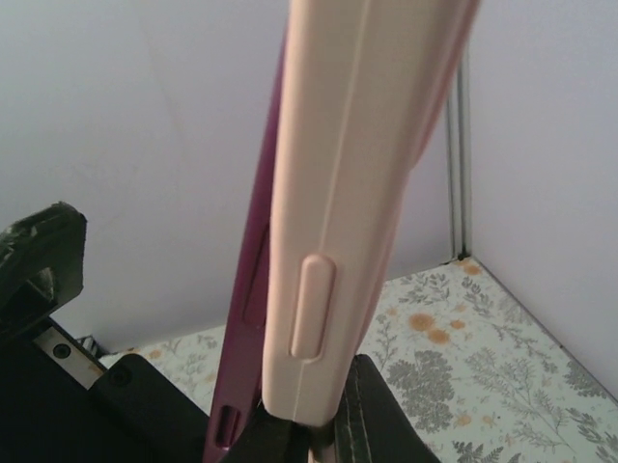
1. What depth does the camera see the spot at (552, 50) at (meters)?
0.444 m
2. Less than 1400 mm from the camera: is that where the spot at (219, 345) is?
yes
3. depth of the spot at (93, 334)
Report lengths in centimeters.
77.4 cm
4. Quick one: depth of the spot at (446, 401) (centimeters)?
51.8 cm
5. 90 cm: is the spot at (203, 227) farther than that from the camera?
no
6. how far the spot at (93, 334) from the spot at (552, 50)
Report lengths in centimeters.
84.0 cm
